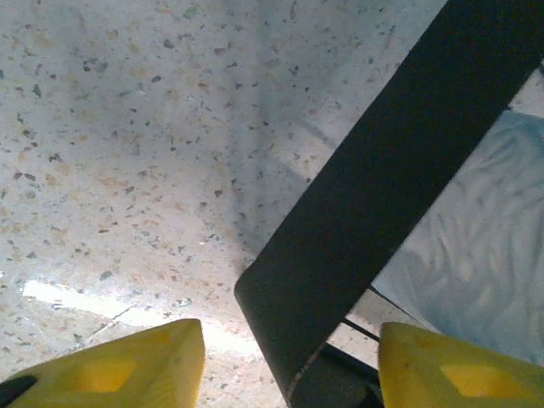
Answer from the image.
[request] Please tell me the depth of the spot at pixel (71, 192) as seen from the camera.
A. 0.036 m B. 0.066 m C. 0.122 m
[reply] C.
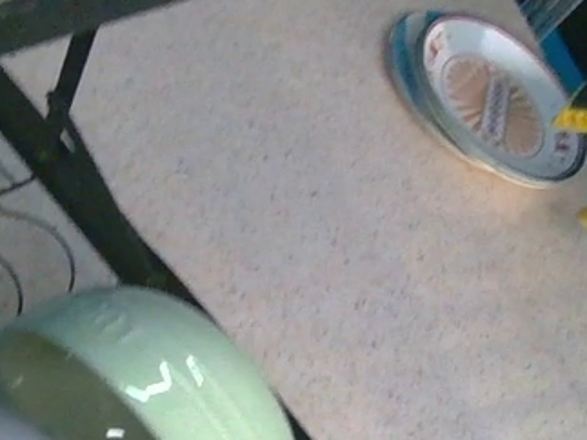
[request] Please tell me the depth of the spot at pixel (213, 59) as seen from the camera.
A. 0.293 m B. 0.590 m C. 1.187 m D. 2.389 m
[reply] B.
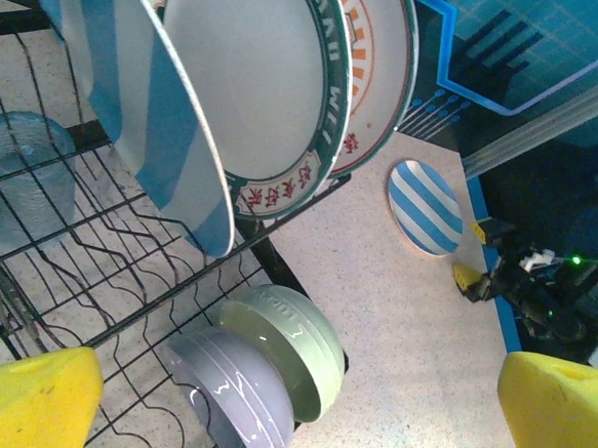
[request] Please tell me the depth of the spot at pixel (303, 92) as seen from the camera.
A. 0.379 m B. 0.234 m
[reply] B.
